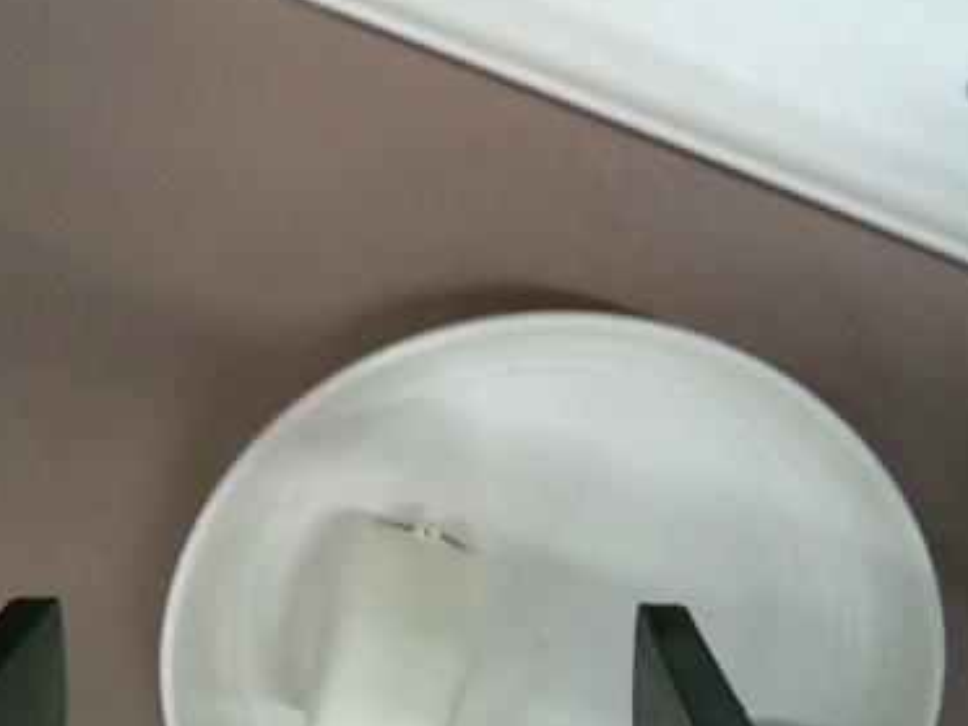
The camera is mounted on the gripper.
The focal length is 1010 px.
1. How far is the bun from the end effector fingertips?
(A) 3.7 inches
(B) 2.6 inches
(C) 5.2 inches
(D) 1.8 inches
A
